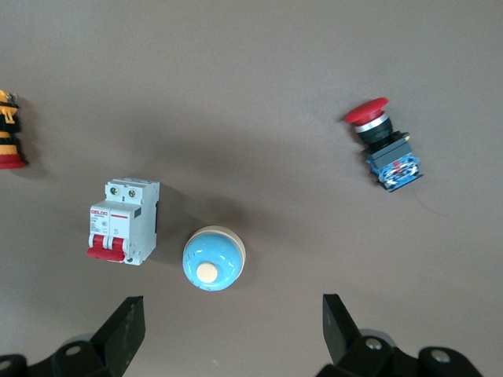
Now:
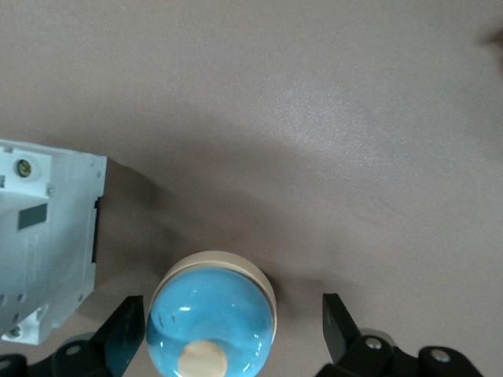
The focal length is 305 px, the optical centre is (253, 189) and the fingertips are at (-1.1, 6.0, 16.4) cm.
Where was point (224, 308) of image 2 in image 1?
[217, 252]
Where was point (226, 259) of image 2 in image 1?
[220, 229]
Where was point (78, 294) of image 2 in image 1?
[150, 247]
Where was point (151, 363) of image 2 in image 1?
[184, 273]
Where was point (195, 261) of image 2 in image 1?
[205, 230]
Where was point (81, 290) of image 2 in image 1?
[151, 246]
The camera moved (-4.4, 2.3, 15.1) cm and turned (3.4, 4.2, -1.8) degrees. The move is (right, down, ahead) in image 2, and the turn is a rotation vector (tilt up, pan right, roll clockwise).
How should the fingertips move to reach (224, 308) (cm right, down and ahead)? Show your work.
Match in image 1: (217, 252)
Lens distortion: small
Without the rotation = (217, 252) rotated by (-3.4, -4.2, 1.8) degrees = (191, 270)
Disparity in y = 270 - 308 = -38 px
Pixels from centre = 270 - 189 = 81 px
Depth = (focal length * move down - pixels from centre * move ahead) / disparity = (305 * 2.3 - 81 * 15.1) / (-38) = (701.5 - 1223.1) / (-38) = -521.6 / (-38) = 13.7 cm
Right of the camera = (x - centre x) * depth / focal length = (224 - 253) * 13.7 / 305 = -1.3 cm
Down from the camera = (y - centre y) * depth / focal length = (308 - 189) * 13.7 / 305 = 5.3 cm
From the fingertips = (right, down, depth) - fingertips = (-1.3, 5.3, 13.7) - (-1.1, 6.0, 16.4) = (-0.2, -0.7, -2.7) cm
Would the fingertips close on that exact spot? maybe
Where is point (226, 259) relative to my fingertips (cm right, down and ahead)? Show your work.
Match in image 1: (220, 229)
Lens distortion: small
Without the rotation = (220, 229) rotated by (-3.4, -4.2, 1.8) degrees = (195, 247)
Disparity in x = 195 - 226 = -31 px
Pixels from centre = 195 - 253 = -58 px
Depth = (focal length * move right - pixels from centre * move ahead) / disparity = (305 * (-4.4) - (-58) * 15.1) / (-31) = (-1342 - (-875.8)) / (-31) = -466.2 / (-31) = 15.0 cm
Right of the camera = (x - centre x) * depth / focal length = (226 - 253) * 15.0 / 305 = -1.3 cm
Down from the camera = (y - centre y) * depth / focal length = (259 - 189) * 15.0 / 305 = 3.4 cm
From the fingertips = (right, down, depth) - fingertips = (-1.3, 3.4, 15.0) - (-1.1, 6.0, 16.4) = (-0.2, -2.6, -1.4) cm
Would the fingertips close on that exact spot? no
